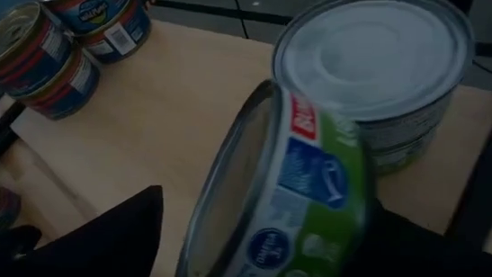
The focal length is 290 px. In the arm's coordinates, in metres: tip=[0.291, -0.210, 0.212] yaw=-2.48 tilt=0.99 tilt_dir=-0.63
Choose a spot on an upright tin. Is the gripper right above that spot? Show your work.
Upright tin: at (384, 63)
Spot straight below the gripper: (283, 243)
Error right in the image ≈ 0.066 m
Error up in the image ≈ 0.062 m
Image right, in the arm's axes = (cos(yaw), sin(yaw)) = (cos(-2.48), sin(-2.48)) = (-0.789, -0.614)
Image up, in the arm's axes = (-sin(yaw), cos(yaw)) = (0.614, -0.789)
Move = error right × image right + error up × image up = 0.066 × (-0.789, -0.614) + 0.062 × (0.614, -0.789) = (-0.014, -0.089) m
Target = tip + move = (0.291, -0.210) + (-0.014, -0.089) = (0.277, -0.299) m
Distance to move = √((-0.014)² + (-0.089)²) = 0.090 m
Lined up (within 0.02 m)? 0.090 ≥ 0.02, so no
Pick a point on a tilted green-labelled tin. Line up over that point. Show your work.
Tilted green-labelled tin: at (303, 198)
Spot straight below the gripper: (283, 243)
Error right in the image ≈ 0.024 m
Error up in the image ≈ -0.016 m (measured parallel to the ground, though from here the point appears above the landing spot)
Image right, in the arm's axes = (cos(yaw), sin(yaw)) = (cos(-2.48), sin(-2.48)) = (-0.789, -0.614)
Image up, in the arm's axes = (-sin(yaw), cos(yaw)) = (0.614, -0.789)
Move = error right × image right + error up × image up = 0.024 × (-0.789, -0.614) + (-0.016) × (0.614, -0.789) = (-0.029, -0.002) m
Target = tip + move = (0.291, -0.210) + (-0.029, -0.002) = (0.262, -0.212) m
Distance to move = √((-0.029)² + (-0.002)²) = 0.029 m
Lined up already (within 0.02 m)? 0.029 ≥ 0.02, so no
